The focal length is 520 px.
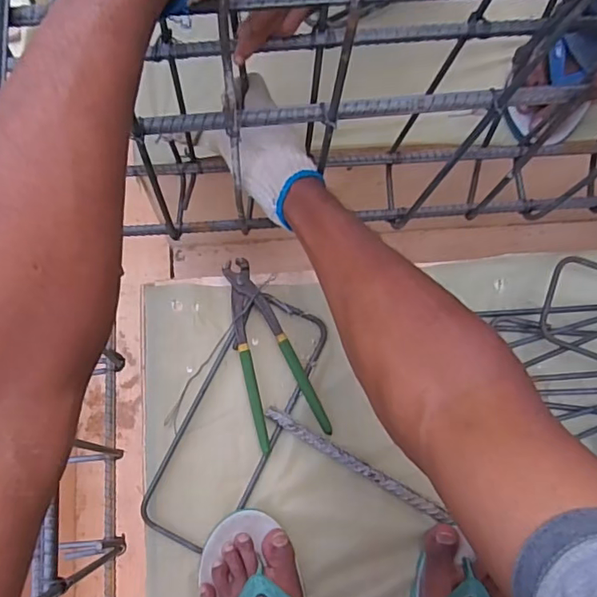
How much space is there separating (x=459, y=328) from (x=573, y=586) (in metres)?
0.165

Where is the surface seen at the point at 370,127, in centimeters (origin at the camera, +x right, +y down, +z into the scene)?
(7.5, -18.0, 62.1)

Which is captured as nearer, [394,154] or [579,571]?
[579,571]

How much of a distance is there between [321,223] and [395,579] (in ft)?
1.255

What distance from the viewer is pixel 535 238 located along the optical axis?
2.952ft

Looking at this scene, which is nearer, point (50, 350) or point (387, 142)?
point (50, 350)

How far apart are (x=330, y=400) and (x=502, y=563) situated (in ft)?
1.177

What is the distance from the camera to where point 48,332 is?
19.7 centimetres

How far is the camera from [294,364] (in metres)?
0.583

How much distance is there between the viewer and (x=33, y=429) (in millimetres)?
186

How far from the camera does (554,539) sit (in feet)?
0.703

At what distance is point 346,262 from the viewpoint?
0.409 m

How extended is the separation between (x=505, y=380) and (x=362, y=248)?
149 mm

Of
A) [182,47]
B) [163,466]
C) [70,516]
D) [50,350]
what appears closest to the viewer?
[50,350]

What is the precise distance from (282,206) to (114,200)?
263 millimetres

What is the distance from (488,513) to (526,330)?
0.409m

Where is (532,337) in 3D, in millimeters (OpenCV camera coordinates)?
(255, 50, 598)

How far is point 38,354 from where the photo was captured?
0.634 feet

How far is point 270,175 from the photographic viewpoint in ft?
1.611

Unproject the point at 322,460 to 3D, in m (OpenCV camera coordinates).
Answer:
(0.025, 0.184, 0.556)

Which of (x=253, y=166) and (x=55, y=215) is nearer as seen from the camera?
(x=55, y=215)

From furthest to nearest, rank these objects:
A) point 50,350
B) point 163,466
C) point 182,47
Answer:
1. point 163,466
2. point 182,47
3. point 50,350

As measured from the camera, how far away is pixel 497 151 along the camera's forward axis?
2.056ft
